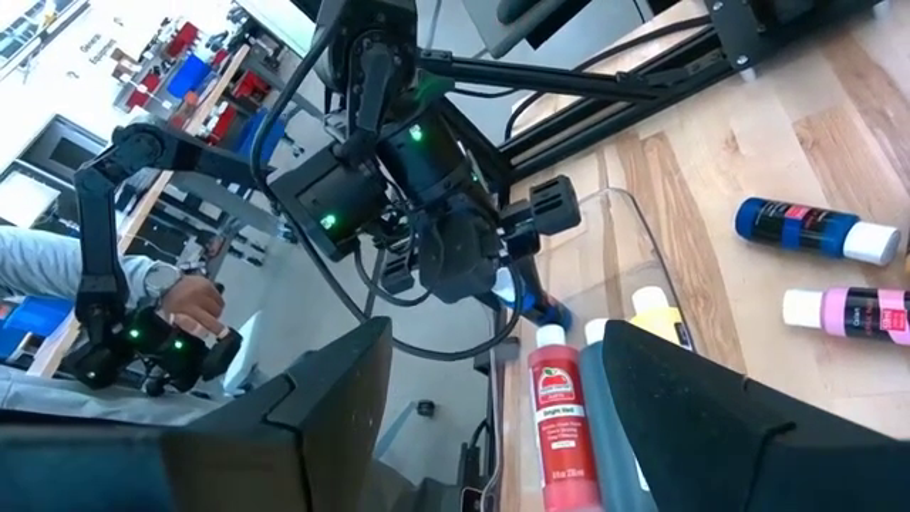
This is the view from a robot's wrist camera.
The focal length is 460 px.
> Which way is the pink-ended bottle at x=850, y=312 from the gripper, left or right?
right
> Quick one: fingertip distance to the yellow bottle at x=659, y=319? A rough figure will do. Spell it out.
twelve inches
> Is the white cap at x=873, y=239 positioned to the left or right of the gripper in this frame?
right
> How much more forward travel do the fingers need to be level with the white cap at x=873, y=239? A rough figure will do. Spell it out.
eight inches
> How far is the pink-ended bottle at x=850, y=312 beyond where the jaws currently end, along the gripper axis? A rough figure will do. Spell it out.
seven inches
